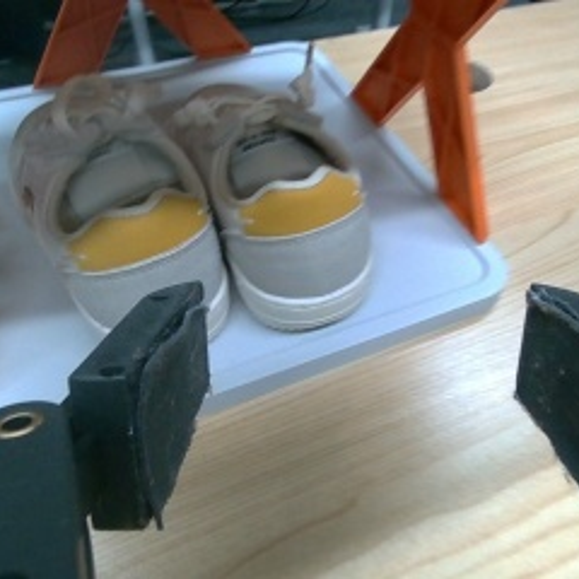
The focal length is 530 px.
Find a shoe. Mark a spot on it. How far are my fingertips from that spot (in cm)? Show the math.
Where the fingertips would meet: at (358, 324), depth ≈ 11.4 cm
Shoe: at (104, 179), depth ≈ 20.2 cm
Forward = object depth − fingertip depth = 20.2 − 11.4 = 8.8 cm
Right of the fingertips ≈ -9.1 cm
Down from the fingertips ≈ -5.0 cm
Distance = √(forward² + right² + down²) = √(8.8² + (-9.1)² + (-5.0)²) = 13.6 cm
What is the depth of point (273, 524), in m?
0.185
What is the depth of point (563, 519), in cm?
19.0
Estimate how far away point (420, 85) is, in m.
0.269
